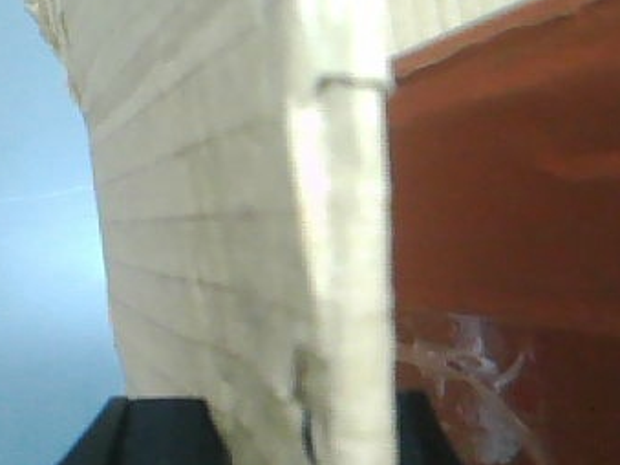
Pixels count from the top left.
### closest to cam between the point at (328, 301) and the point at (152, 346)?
point at (328, 301)

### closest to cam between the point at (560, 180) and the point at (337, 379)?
point at (337, 379)

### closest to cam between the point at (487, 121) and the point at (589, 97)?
point at (589, 97)

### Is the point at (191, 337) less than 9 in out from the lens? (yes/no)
yes

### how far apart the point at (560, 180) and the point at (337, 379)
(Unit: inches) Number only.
4.0

